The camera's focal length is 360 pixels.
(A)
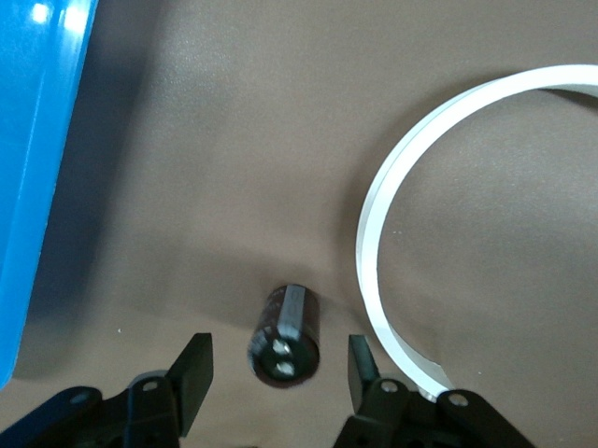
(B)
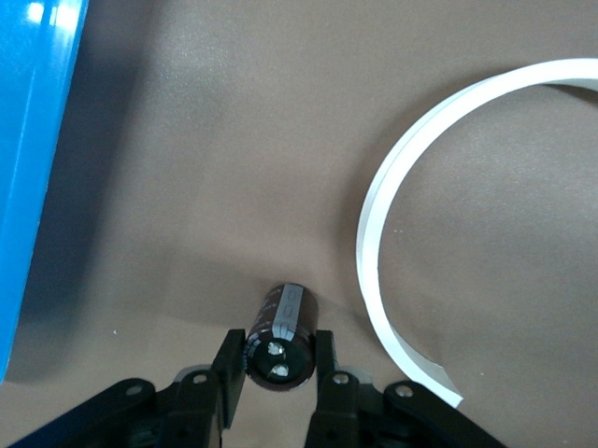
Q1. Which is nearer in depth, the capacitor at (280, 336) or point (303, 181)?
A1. capacitor at (280, 336)

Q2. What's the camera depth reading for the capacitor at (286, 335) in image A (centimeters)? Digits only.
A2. 14.0

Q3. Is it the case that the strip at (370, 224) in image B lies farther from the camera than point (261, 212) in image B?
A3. nope

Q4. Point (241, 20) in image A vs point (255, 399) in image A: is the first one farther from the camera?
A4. nope

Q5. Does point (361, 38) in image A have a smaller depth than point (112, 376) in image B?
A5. yep

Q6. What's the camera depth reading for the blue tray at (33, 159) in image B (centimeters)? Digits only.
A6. 14.0

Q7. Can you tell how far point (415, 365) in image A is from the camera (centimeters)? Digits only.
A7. 17.0

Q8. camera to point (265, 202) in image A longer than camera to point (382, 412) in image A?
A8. yep

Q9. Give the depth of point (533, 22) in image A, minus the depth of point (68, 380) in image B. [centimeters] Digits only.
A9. -4.7

